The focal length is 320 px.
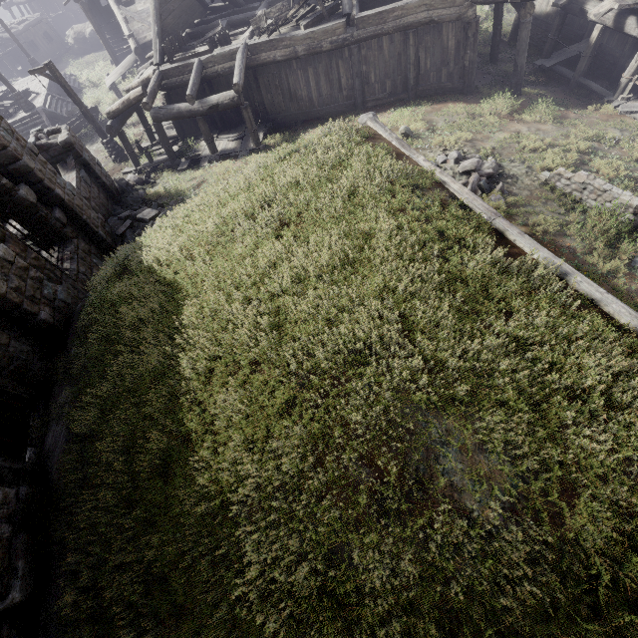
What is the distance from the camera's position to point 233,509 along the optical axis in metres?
2.93

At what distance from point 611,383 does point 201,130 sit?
1735 centimetres

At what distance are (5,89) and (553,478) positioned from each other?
3984 cm

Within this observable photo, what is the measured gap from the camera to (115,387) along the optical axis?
173 inches

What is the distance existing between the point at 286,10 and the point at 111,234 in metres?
12.6

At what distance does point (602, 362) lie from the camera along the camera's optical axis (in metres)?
2.91

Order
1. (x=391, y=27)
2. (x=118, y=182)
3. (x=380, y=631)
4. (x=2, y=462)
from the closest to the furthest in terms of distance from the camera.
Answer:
(x=380, y=631), (x=2, y=462), (x=391, y=27), (x=118, y=182)

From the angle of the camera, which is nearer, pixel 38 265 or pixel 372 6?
pixel 38 265

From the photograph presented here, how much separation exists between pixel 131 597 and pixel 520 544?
357cm

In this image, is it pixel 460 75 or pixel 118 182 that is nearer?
pixel 460 75

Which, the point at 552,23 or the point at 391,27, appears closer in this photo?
the point at 391,27

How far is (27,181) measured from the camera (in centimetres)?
904

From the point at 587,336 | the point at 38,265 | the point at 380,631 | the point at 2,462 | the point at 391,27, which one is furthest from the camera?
the point at 391,27

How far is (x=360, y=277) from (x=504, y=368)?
1.80m

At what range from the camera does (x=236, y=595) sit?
112 inches

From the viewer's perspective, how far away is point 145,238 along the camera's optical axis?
6.30 meters

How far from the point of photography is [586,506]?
2.46 meters

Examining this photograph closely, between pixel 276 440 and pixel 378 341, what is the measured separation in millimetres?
1476

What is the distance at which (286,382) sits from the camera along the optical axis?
139 inches

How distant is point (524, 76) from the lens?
53.4ft

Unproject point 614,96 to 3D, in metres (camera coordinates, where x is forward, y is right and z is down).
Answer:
(13.17, 12.20, -9.20)

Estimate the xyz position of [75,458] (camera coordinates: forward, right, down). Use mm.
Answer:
(4125, -3152, 1798)

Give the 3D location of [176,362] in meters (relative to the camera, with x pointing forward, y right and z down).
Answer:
(4.02, -1.79, 0.55)
